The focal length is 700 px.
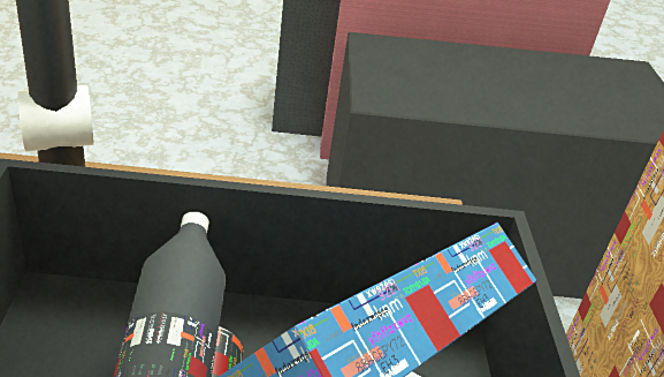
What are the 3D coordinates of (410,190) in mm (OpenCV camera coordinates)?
(195, 5, 1798)

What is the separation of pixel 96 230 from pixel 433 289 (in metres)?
0.48

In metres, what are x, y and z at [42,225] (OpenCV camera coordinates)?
(-0.347, 0.045, 0.822)

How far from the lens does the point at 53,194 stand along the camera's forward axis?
0.79 m

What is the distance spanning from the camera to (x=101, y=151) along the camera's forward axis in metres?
2.28

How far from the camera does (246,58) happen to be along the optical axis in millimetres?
2903

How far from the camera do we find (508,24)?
2099 millimetres

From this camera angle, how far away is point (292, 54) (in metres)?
2.31

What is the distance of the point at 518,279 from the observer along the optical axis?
0.59 meters

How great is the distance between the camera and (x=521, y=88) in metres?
1.84

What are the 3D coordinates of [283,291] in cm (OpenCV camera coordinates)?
(-6.1, 12.8, 88.7)

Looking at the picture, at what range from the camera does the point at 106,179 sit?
2.557ft

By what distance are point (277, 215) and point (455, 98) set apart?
104.8cm

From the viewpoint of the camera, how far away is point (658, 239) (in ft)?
3.38
